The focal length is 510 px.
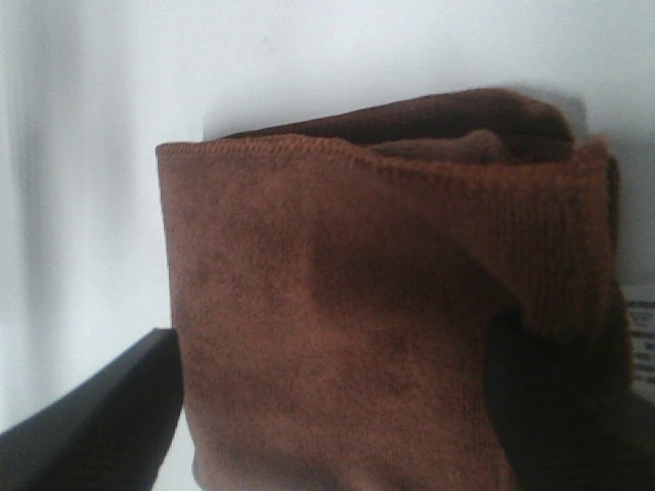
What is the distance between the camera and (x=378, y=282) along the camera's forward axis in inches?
5.37

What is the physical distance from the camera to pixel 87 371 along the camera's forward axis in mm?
312

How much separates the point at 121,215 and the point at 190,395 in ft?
0.398

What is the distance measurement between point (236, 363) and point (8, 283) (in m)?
0.297

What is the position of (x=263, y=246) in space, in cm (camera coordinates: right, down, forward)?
(-2.0, 0.6, 15.7)

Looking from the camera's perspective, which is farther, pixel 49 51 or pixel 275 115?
pixel 49 51

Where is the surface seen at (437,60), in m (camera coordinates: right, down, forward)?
(0.032, -0.048, 0.149)

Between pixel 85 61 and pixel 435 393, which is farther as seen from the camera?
pixel 85 61

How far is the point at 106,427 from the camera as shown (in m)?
0.083

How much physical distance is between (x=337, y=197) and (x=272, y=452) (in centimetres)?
9.0

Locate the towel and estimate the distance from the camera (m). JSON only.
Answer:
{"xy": [359, 306], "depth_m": 0.140}

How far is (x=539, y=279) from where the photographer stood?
0.103 m

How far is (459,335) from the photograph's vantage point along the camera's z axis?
125 mm

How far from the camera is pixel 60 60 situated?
29.3cm

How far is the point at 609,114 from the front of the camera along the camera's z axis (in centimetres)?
12.3

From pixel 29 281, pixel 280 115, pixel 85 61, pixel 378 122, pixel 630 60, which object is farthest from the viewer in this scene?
pixel 29 281

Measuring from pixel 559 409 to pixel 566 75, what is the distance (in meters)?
0.083

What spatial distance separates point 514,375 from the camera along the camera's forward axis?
104 mm
